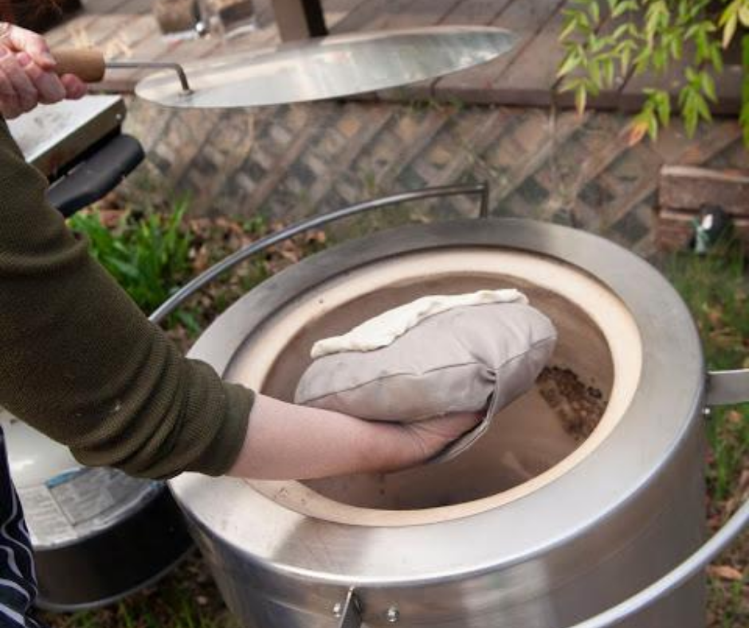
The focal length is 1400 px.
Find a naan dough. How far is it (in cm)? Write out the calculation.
Position in the image: (407, 320)
Edge pixels: (310, 354), (517, 290)
Size in pixels = sqrt((517 - 310)^2 + (354 - 290)^2) = 217 px
Actual size ≈ 20.0 cm
Distance from the camera = focal length * actual size / size in pixels = 1400 * 20.0 / 217 = 129.0 cm
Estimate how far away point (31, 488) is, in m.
1.67
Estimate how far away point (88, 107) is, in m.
1.52
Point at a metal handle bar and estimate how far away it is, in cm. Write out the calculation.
Position in the image: (311, 225)
Edge pixels: (151, 314), (484, 182)
Size in pixels = sqrt((484 - 151)^2 + (314 - 182)^2) = 358 px
Actual size ≈ 37.9 cm
Distance from the camera = focal length * actual size / size in pixels = 1400 * 37.9 / 358 = 148.2 cm
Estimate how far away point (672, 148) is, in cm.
189.3
